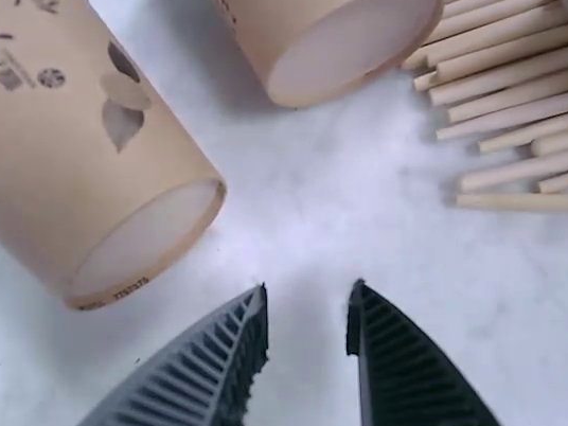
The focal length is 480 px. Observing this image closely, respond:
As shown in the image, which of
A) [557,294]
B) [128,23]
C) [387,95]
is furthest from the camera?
[128,23]

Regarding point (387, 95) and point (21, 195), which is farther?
point (387, 95)

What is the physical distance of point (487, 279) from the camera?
134 mm

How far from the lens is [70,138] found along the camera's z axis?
0.358 feet

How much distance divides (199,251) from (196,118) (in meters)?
0.047

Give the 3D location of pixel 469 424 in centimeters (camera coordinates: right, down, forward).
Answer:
(3.2, 3.6, 8.1)

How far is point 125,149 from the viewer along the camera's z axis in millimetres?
111

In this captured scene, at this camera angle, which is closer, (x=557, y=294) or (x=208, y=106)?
(x=557, y=294)

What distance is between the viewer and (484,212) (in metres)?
0.138

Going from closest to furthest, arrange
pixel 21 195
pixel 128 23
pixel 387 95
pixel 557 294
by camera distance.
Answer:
pixel 21 195
pixel 557 294
pixel 387 95
pixel 128 23

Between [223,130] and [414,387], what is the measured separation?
0.345 feet

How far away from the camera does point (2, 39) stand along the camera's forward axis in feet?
0.367

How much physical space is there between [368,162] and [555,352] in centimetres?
7.4

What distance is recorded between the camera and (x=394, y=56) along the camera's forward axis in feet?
0.469

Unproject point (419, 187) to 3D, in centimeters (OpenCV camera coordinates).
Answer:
(4.1, -0.8, 14.4)

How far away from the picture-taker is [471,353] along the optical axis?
0.131 m

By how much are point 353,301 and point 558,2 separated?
0.105m

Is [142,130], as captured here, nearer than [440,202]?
Yes

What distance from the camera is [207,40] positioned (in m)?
0.173

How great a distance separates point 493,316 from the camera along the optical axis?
0.432 feet

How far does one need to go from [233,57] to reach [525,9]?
0.094 m

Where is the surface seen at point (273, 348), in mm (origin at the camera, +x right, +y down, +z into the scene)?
(-3, 41, 144)
